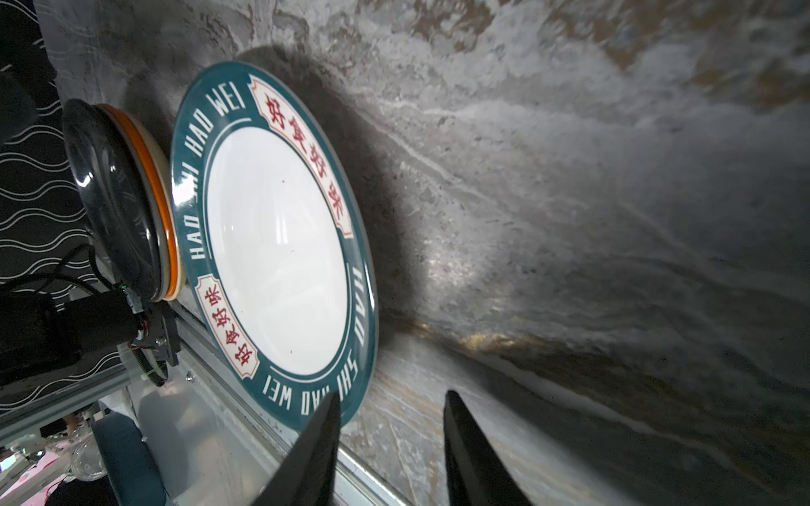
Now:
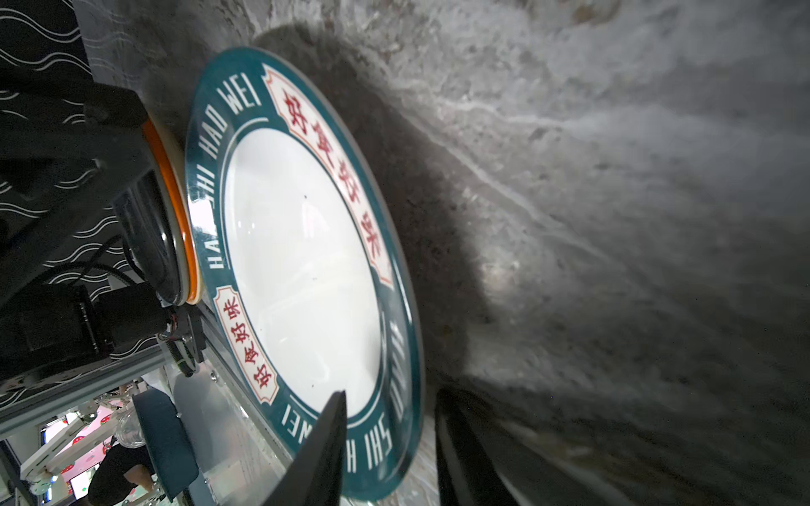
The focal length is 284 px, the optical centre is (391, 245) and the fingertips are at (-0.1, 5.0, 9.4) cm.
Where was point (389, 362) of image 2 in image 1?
[353, 303]
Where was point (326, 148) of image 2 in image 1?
[300, 138]
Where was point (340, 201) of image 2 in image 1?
[312, 179]
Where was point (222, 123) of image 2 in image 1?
[208, 124]
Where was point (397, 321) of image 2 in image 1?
[357, 266]
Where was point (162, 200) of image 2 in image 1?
[145, 196]
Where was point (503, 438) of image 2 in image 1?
[440, 349]
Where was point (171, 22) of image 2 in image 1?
[156, 38]
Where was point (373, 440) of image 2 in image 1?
[344, 376]
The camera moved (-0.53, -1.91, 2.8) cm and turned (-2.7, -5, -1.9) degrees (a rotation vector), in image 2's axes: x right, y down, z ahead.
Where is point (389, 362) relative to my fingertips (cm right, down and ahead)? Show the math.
Same point in image 1: (353, 303)
Lens distortion: small
Without the rotation = (353, 303) rotated by (2.7, 5, 1.9) degrees = (377, 288)
Shift in y = 288 − 362 = -74 px
Pixels from centre = 288 − 245 = 43 px
Depth = (focal length × move down − pixels from centre × move ahead) / shift = (284 × (-1.91) − 43 × 2.8) / (-74) = (-542.44 − 120.4) / (-74) = -662.84 / (-74) = 9.0 cm
Right of the camera ≈ 0.0 cm
Down from the camera ≈ 3.5 cm
From the fingertips = (right, down, depth) − fingertips = (0.0, 3.5, 9.0) − (-0.1, 5.0, 9.4) = (0.1, -1.5, -0.4) cm
Between the fingers? maybe
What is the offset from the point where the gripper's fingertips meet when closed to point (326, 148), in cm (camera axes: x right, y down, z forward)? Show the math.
Same point in image 1: (300, 138)
Lens distortion: small, but non-square pixels can throw off triangulation
Depth by eye ≈ 8.6 cm
Right of the camera ≈ -2.0 cm
Down from the camera ≈ -2.8 cm
From the fingertips = (right, down, depth) − fingertips = (-2.0, -2.8, 8.6) − (-0.1, 5.0, 9.4) = (-1.9, -7.8, -0.8) cm
Between the fingers? no
